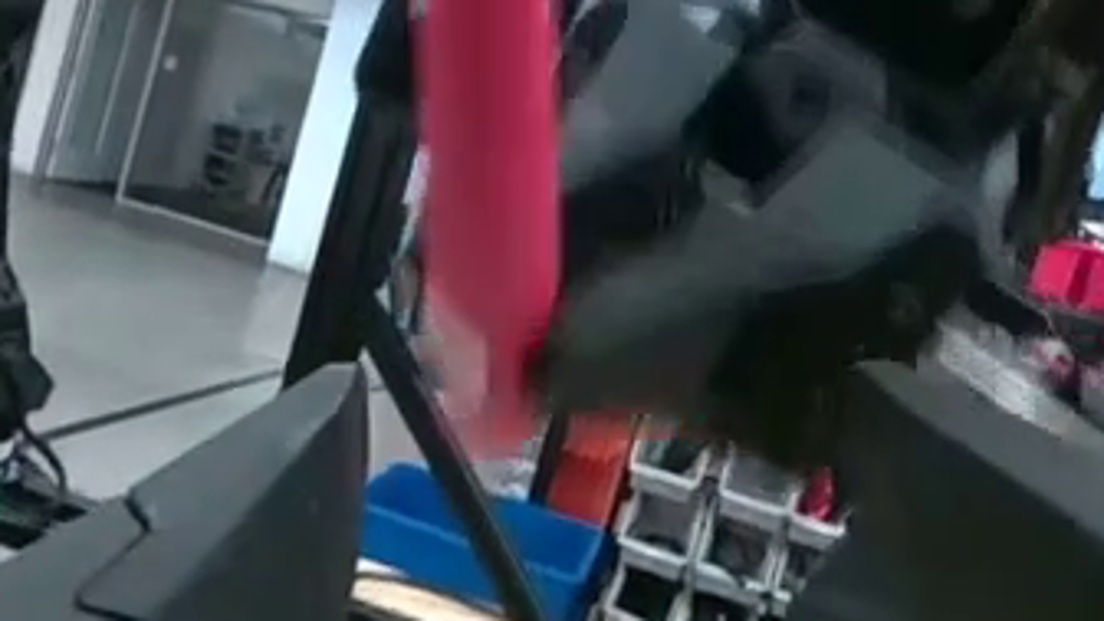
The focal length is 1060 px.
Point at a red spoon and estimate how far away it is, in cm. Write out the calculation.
Location: (494, 54)
Edges: (414, 38), (556, 41)
Size in the image = √((556 − 414)² + (41 − 38)²) = 142 px
Real size ≈ 1.5 cm
Distance = focal length × real size ÷ size in the image = 1060 × 1.5 ÷ 142 = 11.2 cm
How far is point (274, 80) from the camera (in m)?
5.692
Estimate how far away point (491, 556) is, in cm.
64.9
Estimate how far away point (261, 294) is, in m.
5.514
